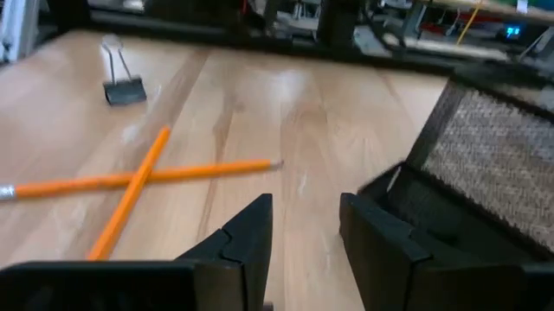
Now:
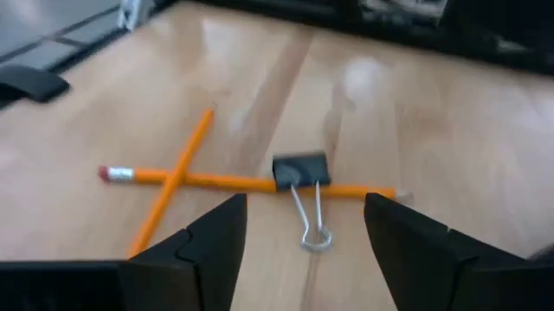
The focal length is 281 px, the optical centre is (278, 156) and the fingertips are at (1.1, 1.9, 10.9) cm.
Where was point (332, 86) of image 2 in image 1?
[224, 95]
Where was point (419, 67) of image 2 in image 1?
[303, 73]
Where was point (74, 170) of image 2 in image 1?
out of view
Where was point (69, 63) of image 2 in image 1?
out of view
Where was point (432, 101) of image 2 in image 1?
[312, 98]
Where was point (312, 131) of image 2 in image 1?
[204, 132]
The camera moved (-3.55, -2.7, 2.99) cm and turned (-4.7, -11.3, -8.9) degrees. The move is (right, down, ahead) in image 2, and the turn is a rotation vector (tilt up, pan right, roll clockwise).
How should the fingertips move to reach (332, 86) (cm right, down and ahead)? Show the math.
Match in image 1: (224, 95)
Lens distortion: small
Corrected for the turn = (224, 95) rotated by (4.7, 11.3, 8.9) degrees = (291, 68)
Shift in x = 291 - 332 = -41 px
Pixels from centre = 291 - 278 = 13 px
Depth = (focal length * move right - pixels from centre * move ahead) / shift = (281 * (-3.55) - 13 * 2.99) / (-41) = (-997.55 - 38.87) / (-41) = -1036.42 / (-41) = 25.3 cm
Right of the camera = (x - centre x) * depth / focal length = (332 - 278) * 25.3 / 281 = 4.9 cm
Down from the camera = (y - centre y) * depth / focal length = (86 - 156) * 25.3 / 281 = -6.3 cm
Offset = (right, down, depth) - fingertips = (4.9, -6.3, 25.3) - (1.1, 1.9, 10.9) = (3.8, -8.2, 14.4) cm
Would closing now pinch that exact spot? no
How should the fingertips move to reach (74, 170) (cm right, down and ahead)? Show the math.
Match in image 1: out of view, so can't triangulate
Estimated depth: about 16.4 cm
Right of the camera = (x - centre x) * depth / focal length = (74 - 278) * 16.4 / 281 = -11.9 cm
Down from the camera = (y - centre y) * depth / focal length = (170 - 156) * 16.4 / 281 = 0.8 cm
Offset = (right, down, depth) - fingertips = (-11.9, 0.8, 16.4) - (1.1, 1.9, 10.9) = (-13.0, -1.1, 5.5) cm
Would closing now pinch that exact spot? no
